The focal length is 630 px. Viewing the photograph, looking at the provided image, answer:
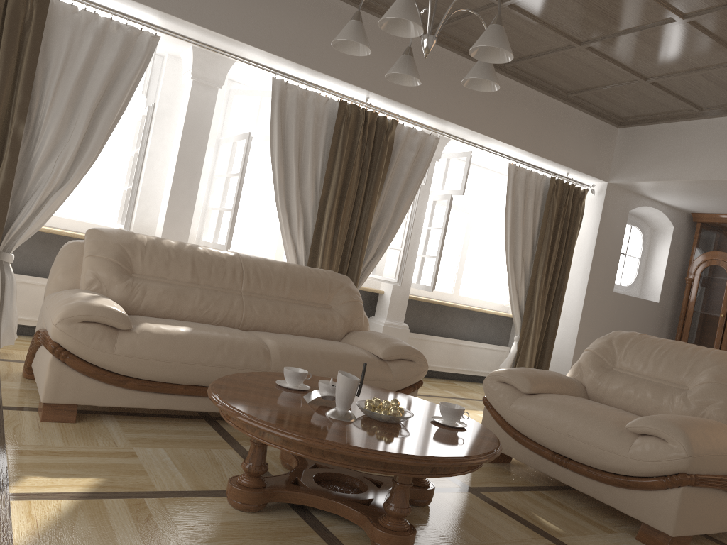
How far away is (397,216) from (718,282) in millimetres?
3781

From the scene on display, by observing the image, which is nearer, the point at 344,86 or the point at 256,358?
the point at 256,358

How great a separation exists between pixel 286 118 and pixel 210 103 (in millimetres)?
588

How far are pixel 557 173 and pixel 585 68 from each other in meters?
1.22

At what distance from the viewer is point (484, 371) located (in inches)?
267

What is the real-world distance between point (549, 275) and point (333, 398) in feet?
14.0

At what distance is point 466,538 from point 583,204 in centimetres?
465

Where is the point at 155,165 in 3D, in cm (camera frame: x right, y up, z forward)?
(-163, 84, 493)

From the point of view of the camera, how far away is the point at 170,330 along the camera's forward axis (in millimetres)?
3091

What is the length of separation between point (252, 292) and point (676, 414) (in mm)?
2453

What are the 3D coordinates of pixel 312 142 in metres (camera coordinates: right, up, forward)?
(-0.39, 0.98, 4.79)

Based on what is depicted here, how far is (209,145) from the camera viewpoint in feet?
16.8

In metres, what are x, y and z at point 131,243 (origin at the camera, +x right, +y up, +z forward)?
(-1.31, 0.16, 3.55)

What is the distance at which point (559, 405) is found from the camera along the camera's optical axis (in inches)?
130

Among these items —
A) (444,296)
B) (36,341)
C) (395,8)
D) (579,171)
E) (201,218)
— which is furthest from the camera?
(444,296)

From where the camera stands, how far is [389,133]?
5.05m

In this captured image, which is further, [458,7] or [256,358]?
[458,7]

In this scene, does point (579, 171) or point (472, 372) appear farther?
point (472, 372)

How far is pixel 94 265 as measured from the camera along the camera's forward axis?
3354mm

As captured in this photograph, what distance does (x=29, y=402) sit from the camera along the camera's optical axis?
3023 millimetres

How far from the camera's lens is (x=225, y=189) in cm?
499

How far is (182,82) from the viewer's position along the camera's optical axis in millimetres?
4972

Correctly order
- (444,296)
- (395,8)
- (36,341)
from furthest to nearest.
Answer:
(444,296) → (36,341) → (395,8)
